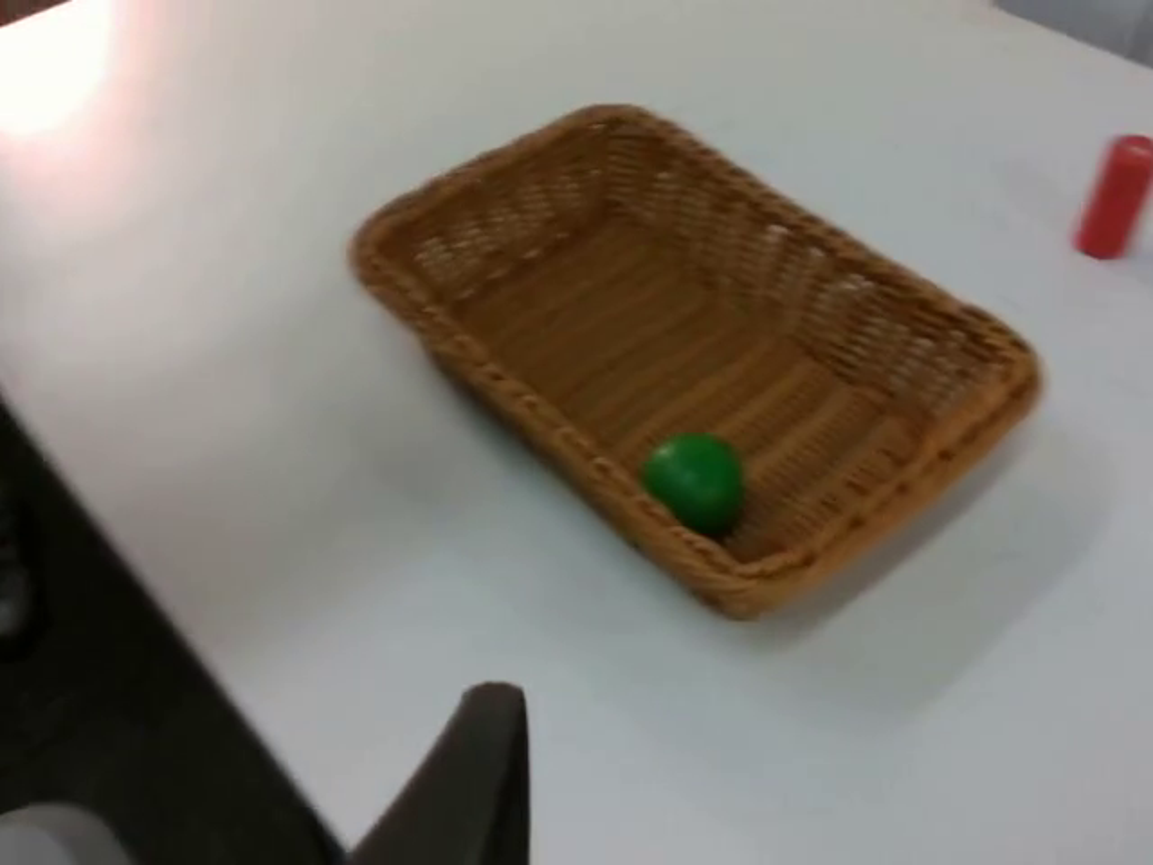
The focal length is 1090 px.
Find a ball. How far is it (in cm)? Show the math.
Position in the image: (692, 480)
Endpoints: (662, 443), (740, 516)
Size in the image = sqrt((740 - 662)**2 + (516 - 443)**2) = 107 px
Real size ~ 4.3 cm
Depth = focal length * real size / size in the image = 1090 * 4.3 / 107 = 43.8 cm
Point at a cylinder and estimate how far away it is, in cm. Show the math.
Position in the image: (1116, 197)
Endpoints: (1095, 258), (1141, 135)
Size in the image = sqrt((1141 - 1095)**2 + (258 - 135)**2) = 131 px
Real size ~ 6.6 cm
Depth = focal length * real size / size in the image = 1090 * 6.6 / 131 = 54.9 cm
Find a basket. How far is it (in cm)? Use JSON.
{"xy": [372, 254], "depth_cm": 52.4}
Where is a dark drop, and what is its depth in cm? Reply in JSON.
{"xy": [107, 721], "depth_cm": 123.3}
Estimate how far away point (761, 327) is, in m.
0.548
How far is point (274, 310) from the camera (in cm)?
59.0
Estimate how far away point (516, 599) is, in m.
0.458
